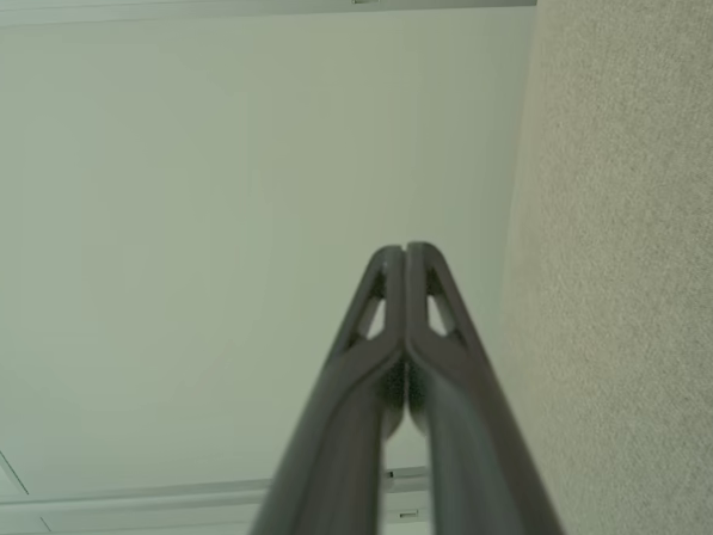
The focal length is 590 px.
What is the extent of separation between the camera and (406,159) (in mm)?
832

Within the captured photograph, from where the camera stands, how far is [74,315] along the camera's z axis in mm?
983

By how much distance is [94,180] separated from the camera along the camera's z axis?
84.0 centimetres

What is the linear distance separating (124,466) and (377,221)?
2.464ft

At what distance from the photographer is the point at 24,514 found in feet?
4.11

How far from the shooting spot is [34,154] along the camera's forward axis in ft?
2.67

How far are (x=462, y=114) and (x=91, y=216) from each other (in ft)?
1.82

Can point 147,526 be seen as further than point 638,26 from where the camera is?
Yes

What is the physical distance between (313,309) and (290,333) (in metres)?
0.06

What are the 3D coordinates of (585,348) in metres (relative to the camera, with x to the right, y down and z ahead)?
(0.131, 0.046, 0.336)

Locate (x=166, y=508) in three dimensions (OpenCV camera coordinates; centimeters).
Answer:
(-38.2, 48.5, 125.4)

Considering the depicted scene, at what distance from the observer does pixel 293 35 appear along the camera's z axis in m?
0.72

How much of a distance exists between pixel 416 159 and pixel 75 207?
49.7cm

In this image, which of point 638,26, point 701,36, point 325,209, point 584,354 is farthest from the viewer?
point 325,209

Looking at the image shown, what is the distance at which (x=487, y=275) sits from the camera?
95.6 centimetres

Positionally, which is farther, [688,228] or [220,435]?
[220,435]

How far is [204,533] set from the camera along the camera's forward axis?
1.26 meters

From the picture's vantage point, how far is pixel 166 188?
2.789 ft

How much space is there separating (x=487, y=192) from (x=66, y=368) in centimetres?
77.6

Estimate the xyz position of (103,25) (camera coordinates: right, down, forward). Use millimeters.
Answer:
(-311, -297, 712)

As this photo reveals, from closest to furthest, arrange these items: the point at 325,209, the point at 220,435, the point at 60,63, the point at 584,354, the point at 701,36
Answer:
1. the point at 701,36
2. the point at 584,354
3. the point at 60,63
4. the point at 325,209
5. the point at 220,435

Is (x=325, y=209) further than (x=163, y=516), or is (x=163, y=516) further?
(x=163, y=516)

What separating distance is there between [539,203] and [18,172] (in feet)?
2.42
